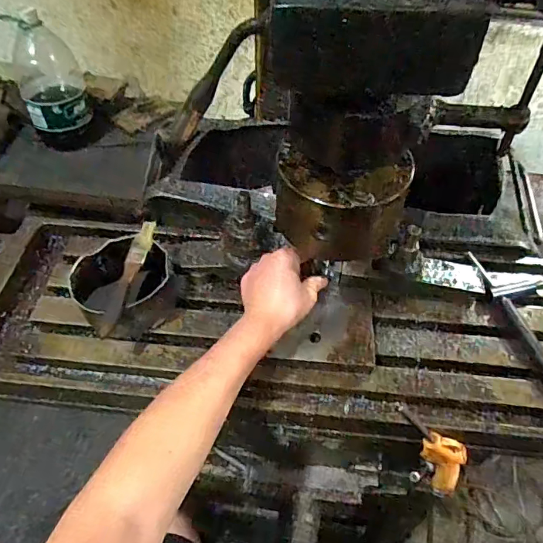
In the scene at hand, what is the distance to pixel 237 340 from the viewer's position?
0.423 metres

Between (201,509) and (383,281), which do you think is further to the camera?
(201,509)

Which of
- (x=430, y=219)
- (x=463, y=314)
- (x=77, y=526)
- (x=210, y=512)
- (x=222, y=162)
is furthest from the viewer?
(x=210, y=512)

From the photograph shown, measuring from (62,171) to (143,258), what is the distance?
1068mm

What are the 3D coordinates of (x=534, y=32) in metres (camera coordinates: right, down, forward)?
(0.774, -0.704, 1.367)

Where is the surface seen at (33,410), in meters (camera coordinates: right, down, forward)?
(-0.687, 0.400, 1.338)

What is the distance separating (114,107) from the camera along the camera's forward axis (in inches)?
57.40

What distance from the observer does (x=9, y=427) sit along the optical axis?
4.306 ft

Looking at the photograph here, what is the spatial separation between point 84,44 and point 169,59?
36.3 centimetres

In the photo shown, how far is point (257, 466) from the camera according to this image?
0.601 m

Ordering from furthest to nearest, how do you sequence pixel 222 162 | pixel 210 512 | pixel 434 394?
pixel 210 512, pixel 222 162, pixel 434 394

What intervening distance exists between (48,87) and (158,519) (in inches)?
53.62

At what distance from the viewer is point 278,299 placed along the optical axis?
0.462 metres

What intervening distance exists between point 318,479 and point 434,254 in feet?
1.084

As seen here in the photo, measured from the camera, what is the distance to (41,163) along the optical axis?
4.536 ft

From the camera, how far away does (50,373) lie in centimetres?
51.6

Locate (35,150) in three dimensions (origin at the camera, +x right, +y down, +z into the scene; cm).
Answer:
(-69.4, -35.6, 136.5)

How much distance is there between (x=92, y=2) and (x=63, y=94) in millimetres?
422

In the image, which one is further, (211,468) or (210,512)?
(210,512)

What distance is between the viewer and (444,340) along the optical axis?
52.5 centimetres

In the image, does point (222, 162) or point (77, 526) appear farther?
point (222, 162)

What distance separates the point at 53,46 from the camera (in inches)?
50.99

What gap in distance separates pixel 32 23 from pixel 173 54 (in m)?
0.448
